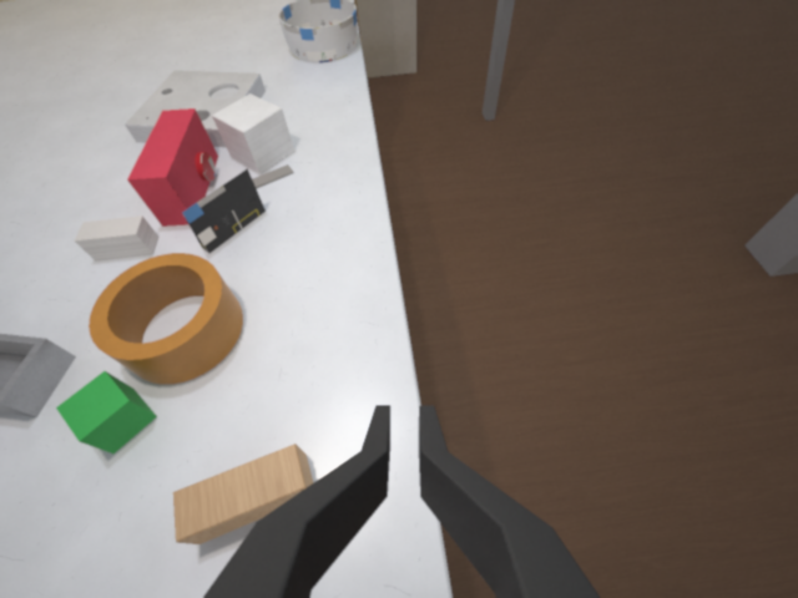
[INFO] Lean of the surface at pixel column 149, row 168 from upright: 90 degrees
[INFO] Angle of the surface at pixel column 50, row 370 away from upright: 0 degrees
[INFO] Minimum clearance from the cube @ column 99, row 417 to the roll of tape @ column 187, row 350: 10 millimetres
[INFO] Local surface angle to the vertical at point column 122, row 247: 0 degrees
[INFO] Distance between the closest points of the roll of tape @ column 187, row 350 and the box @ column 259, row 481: 95 millimetres
